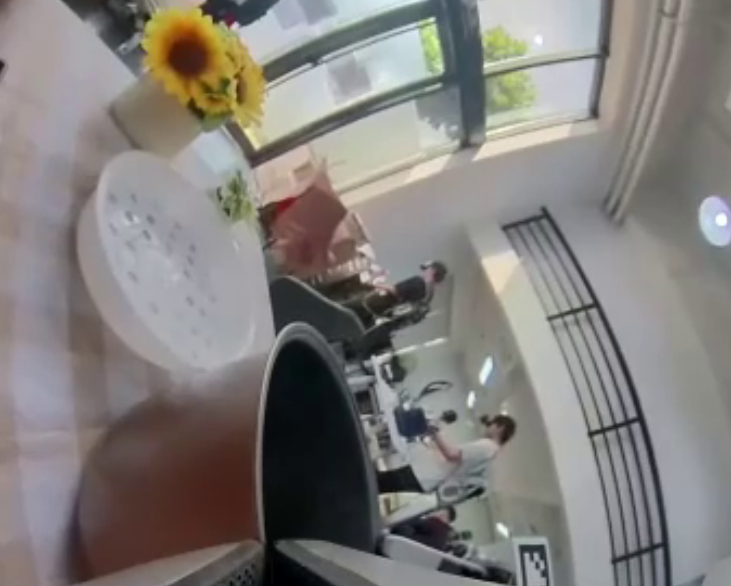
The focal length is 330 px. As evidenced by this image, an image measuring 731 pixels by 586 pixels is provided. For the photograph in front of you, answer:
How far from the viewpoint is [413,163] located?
13.967ft

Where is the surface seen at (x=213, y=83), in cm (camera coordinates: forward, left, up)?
(29.2, 13.2, 21.5)

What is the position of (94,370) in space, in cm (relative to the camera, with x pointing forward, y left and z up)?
(17.4, 18.6, -4.5)

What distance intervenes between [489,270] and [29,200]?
16.254 ft

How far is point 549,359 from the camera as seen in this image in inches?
158.29

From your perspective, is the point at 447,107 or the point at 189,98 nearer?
the point at 189,98

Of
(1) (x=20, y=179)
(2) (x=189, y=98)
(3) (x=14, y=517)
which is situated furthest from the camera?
(2) (x=189, y=98)

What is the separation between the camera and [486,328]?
5.387m

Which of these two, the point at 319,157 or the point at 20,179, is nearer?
the point at 20,179

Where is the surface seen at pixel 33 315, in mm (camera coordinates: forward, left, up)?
(142, 203, -1)

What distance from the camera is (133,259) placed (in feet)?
0.847

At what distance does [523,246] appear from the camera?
4.927m

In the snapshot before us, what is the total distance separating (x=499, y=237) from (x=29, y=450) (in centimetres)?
531.1

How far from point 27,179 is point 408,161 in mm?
4422

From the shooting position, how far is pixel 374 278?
428.9 cm

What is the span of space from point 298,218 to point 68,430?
2.491 m

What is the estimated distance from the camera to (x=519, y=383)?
4.367 metres

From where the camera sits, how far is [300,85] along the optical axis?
311.4 centimetres

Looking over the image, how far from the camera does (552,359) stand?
402.0 centimetres

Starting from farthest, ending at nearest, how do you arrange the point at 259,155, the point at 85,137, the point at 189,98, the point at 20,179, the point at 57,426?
the point at 259,155, the point at 189,98, the point at 85,137, the point at 20,179, the point at 57,426

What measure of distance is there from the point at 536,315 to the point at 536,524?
2.870 meters

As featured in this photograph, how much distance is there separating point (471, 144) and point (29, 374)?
476.9 centimetres

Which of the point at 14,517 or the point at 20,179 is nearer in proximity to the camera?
the point at 14,517
